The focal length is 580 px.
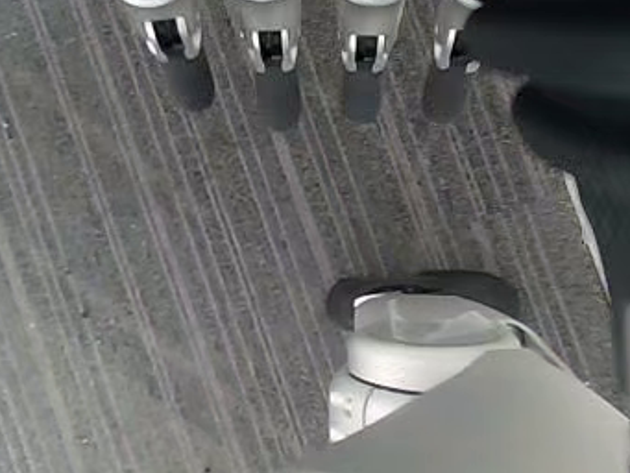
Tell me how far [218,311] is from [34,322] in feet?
0.604

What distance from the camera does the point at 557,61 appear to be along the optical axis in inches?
2.03

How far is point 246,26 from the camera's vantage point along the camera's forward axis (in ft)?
0.516

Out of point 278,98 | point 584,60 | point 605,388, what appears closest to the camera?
point 584,60

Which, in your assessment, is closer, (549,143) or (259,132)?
(549,143)

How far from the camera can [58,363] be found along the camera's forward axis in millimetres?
597

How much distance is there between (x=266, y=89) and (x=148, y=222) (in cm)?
44.6

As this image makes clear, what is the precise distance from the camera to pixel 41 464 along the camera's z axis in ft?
1.944

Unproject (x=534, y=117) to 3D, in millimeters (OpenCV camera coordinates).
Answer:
(23, -13, 59)

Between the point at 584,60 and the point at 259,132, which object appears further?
the point at 259,132

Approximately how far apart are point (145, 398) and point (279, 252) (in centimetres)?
19.8

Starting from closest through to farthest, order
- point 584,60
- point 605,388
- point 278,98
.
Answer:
point 584,60 → point 278,98 → point 605,388

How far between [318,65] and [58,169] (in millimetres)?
285

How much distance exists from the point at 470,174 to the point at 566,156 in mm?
548

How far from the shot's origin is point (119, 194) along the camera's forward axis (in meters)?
0.603

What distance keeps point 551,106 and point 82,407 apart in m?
0.621

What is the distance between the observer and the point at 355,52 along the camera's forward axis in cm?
15.9

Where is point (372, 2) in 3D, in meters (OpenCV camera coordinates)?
(0.014, -0.055, 0.136)

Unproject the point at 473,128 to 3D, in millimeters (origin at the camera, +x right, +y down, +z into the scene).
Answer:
(165, -113, 588)

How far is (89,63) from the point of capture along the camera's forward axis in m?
0.613

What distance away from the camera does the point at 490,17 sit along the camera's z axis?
5.5 centimetres

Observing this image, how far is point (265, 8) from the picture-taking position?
0.485 ft

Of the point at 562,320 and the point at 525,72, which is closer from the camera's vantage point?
the point at 525,72
